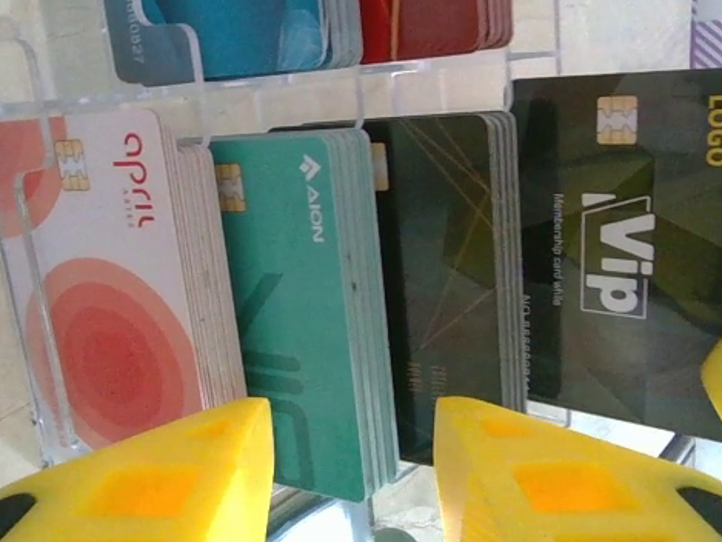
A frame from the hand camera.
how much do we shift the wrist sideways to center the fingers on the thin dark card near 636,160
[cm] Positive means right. 6.8
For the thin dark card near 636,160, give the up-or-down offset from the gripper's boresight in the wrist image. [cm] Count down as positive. -1.8
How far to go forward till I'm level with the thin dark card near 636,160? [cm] 6.4
